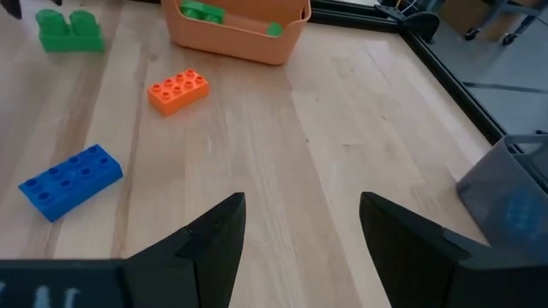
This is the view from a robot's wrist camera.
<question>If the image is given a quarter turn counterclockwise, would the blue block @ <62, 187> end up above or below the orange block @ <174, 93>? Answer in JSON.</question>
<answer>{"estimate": "below"}</answer>
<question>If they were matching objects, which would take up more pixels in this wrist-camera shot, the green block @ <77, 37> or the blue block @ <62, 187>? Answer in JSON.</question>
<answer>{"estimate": "the blue block"}</answer>
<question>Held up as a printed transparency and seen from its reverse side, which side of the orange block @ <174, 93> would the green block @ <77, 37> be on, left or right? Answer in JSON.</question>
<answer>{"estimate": "right"}</answer>
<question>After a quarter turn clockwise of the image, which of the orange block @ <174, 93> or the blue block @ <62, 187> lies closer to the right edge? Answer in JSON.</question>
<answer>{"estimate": "the orange block"}</answer>
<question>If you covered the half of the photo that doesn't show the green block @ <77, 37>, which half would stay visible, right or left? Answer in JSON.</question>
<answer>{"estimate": "left"}</answer>
